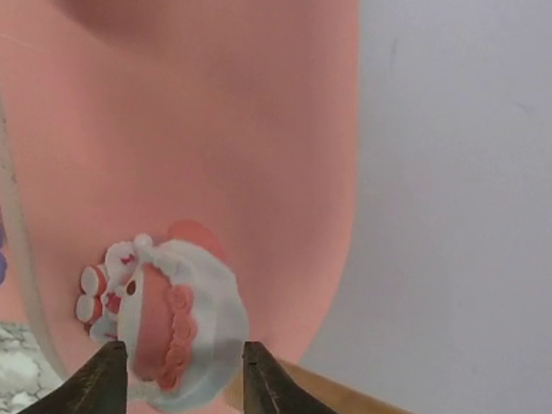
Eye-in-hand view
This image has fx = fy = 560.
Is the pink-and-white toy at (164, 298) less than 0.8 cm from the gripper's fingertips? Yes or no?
No.
